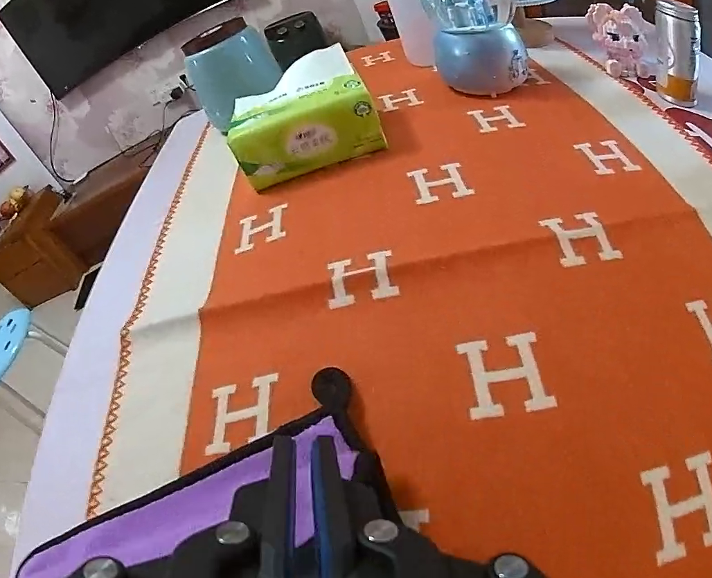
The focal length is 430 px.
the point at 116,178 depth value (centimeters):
167
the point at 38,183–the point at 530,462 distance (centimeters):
251
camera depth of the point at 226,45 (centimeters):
43
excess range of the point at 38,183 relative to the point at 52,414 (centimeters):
151
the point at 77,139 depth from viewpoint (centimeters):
178
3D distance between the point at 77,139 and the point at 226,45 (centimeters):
193
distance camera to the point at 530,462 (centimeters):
18
